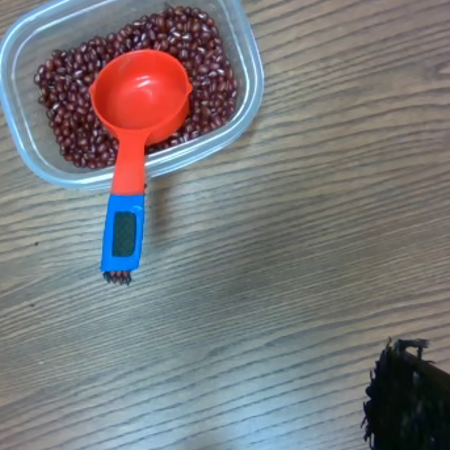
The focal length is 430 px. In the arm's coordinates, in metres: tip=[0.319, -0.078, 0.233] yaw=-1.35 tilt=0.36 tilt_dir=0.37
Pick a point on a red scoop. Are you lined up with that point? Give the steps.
Red scoop: at (141, 96)
Spot straight below the gripper: (188, 233)
Offset right in the image ≈ -0.032 m
Offset up in the image ≈ 0.099 m
Image right, in the arm's axes = (cos(yaw), sin(yaw)) = (cos(-1.35), sin(-1.35)) = (0.219, -0.976)
Image up, in the arm's axes = (-sin(yaw), cos(yaw)) = (0.976, 0.219)
Move = offset right × image right + offset up × image up = -0.032 × (0.219, -0.976) + 0.099 × (0.976, 0.219) = (0.090, 0.053) m
New position = tip + move = (0.319, -0.078) + (0.090, 0.053) = (0.409, -0.025) m
Length of the move = √(0.090² + 0.053²) = 0.104 m
Lined up (within 0.02 m)? 0.104 ≥ 0.02, so no
